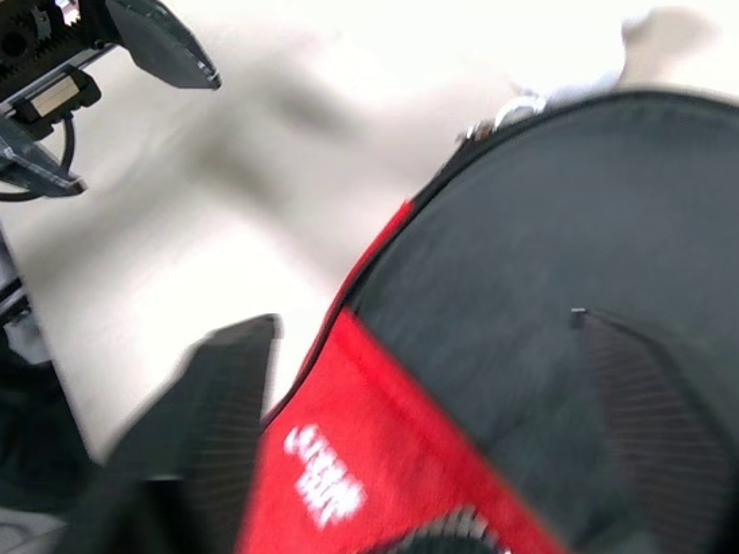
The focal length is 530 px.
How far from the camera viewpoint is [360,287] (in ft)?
0.678

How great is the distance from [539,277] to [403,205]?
0.065m

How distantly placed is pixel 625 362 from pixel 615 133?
0.477 ft

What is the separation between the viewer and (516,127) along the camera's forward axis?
0.224m

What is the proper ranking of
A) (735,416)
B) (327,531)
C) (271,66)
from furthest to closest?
(271,66) > (327,531) > (735,416)

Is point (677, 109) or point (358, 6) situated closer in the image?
point (677, 109)

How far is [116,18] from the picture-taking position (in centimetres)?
18.7

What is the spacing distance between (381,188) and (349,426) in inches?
4.68

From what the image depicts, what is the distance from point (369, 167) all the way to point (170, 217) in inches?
4.57

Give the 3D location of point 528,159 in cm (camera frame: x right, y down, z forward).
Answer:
(6.3, -4.7, 21.1)

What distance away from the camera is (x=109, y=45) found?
7.98 inches

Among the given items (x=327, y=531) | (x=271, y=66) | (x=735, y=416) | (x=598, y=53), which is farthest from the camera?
(x=271, y=66)

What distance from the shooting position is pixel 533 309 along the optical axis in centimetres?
18.1

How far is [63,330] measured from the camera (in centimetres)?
27.6

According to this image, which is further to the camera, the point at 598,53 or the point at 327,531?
the point at 598,53

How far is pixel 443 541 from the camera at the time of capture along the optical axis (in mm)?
149

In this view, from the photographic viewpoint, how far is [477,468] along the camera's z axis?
0.157m

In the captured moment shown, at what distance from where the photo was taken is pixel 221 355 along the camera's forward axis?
8.2 centimetres

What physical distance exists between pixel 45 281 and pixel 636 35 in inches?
13.08

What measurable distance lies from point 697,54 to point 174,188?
0.267m

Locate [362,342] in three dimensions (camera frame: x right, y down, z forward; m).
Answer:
(-0.002, 0.024, 0.192)

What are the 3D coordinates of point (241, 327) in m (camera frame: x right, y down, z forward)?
(-0.023, 0.009, 0.096)

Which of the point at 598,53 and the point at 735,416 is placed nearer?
the point at 735,416
